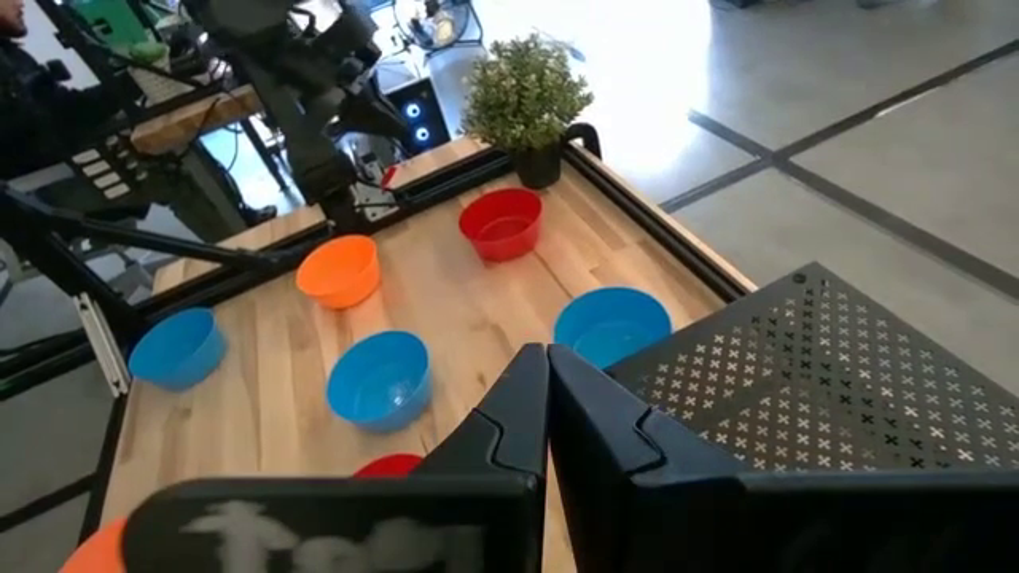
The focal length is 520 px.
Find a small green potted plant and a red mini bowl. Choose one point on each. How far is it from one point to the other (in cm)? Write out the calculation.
Small green potted plant: pixel (529, 97), depth ≈ 66.8 cm
Red mini bowl: pixel (500, 220), depth ≈ 75.9 cm
Gap across the image ≈ 15.2 cm
Depth gap = 75.9 − 66.8 = 9.1 cm
Straight-line distance = √(gap across the image² + depth gap²) = √(15.2² + 9.1²) = 17.7 cm
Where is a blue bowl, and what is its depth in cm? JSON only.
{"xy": [379, 381], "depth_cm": 60.1}
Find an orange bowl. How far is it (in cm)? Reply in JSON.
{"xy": [338, 272], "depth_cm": 75.3}
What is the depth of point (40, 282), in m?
2.596
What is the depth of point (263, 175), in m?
2.159
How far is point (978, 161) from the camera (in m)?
1.750
